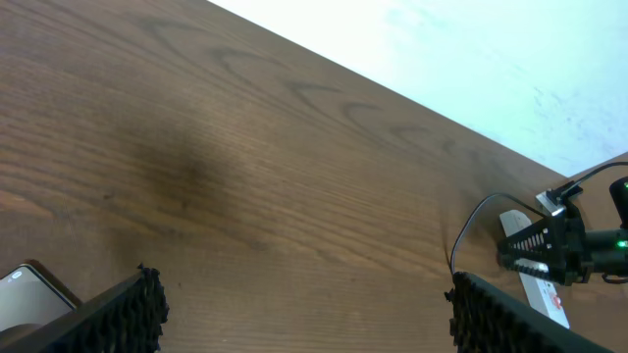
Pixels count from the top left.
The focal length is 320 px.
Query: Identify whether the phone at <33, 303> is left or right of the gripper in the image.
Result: left
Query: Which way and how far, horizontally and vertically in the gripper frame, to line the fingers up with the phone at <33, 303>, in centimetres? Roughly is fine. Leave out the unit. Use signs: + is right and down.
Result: -19, 10
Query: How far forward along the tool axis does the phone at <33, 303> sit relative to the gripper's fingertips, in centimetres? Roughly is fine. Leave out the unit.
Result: 8
